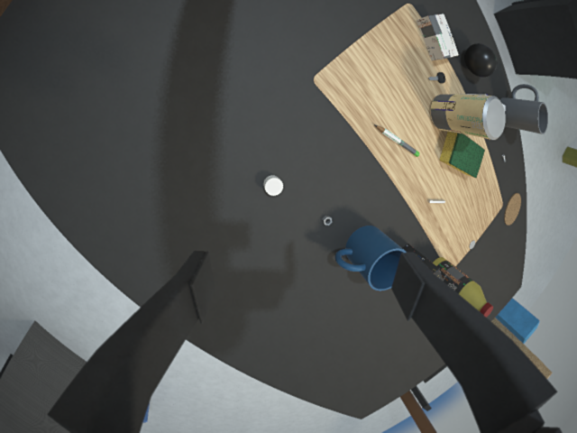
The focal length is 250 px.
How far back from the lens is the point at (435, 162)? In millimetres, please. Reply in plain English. I'd estimate 403 mm.
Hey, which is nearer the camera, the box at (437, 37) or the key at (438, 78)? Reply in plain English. The box is nearer the lens.
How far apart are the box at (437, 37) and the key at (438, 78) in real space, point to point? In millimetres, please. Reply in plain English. About 76 mm, straight-line.
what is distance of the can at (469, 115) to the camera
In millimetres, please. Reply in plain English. Estimated at 279 mm.
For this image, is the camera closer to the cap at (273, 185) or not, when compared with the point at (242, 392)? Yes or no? yes
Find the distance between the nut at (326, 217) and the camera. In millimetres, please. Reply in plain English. Close to 387 mm.
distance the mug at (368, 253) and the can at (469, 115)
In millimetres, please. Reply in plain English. Somewhere around 261 mm.
